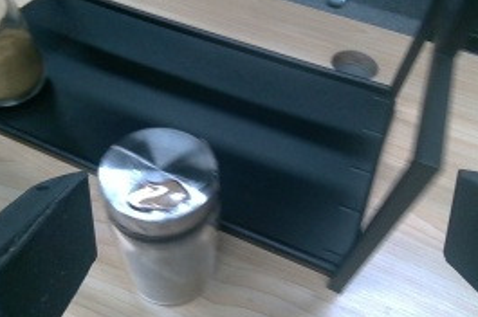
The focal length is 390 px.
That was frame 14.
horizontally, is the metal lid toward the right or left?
left
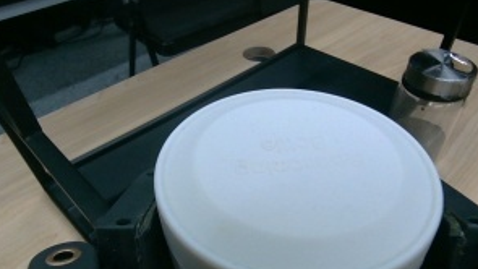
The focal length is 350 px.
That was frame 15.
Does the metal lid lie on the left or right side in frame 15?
right
